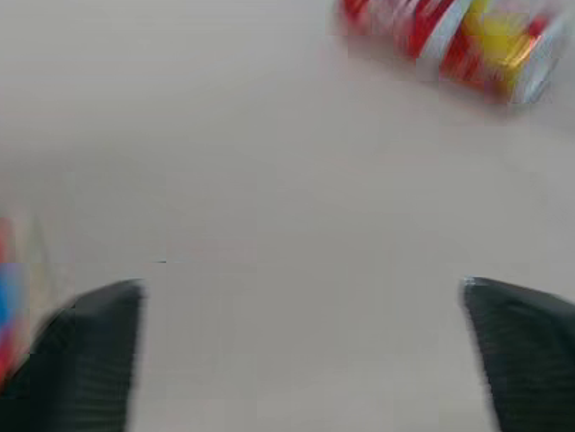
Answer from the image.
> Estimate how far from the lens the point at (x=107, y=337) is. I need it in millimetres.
78 mm.
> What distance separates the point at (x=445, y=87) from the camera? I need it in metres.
0.335 m.
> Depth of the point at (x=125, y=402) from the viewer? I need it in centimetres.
8.5 cm.
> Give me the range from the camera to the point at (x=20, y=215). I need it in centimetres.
23.6 cm.
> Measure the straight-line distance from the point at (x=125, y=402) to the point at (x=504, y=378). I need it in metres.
0.059 m.
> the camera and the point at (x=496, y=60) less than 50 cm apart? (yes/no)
Yes.
